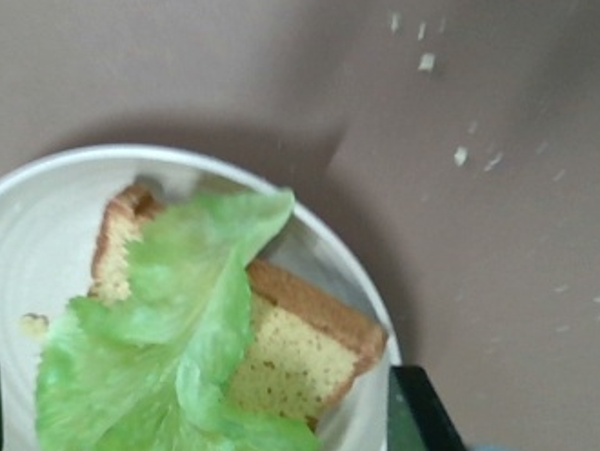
The lateral move that lines the hand up with the bottom slice located at (300, 342) is 31 mm right.
To bring the tool in line with the beige plate located at (10, 273), nudge it left.
The lettuce leaf located at (171, 371) is located 88 mm from the end effector's fingertips.
The remaining forward travel before the fingers are even with the beige plate located at (10, 273) is 139 mm.
